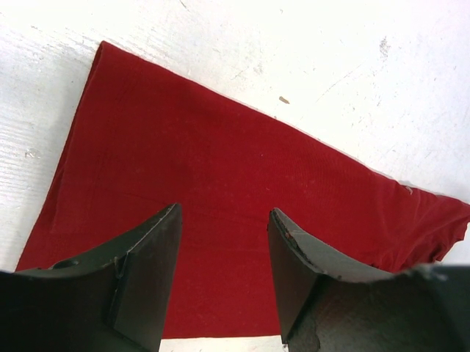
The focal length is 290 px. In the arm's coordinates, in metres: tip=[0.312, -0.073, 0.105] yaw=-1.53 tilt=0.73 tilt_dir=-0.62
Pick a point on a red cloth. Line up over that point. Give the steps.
Red cloth: at (156, 141)
Spot straight below the gripper: (172, 167)
Offset right in the picture ≈ -0.012 m
Offset up in the picture ≈ 0.022 m
Picture right, in the arm's axes = (cos(yaw), sin(yaw)) = (cos(-1.53), sin(-1.53)) = (0.041, -0.999)
Picture up, in the arm's axes = (-sin(yaw), cos(yaw)) = (0.999, 0.041)
Move = offset right × picture right + offset up × picture up = -0.012 × (0.041, -0.999) + 0.022 × (0.999, 0.041) = (0.021, 0.013) m
Goal = tip + move = (0.312, -0.073) + (0.021, 0.013) = (0.333, -0.060) m
Length of the move = √(0.021² + 0.013²) = 0.025 m
Lined up before the move (within 0.02 m)? 0.025 ≥ 0.02, so no
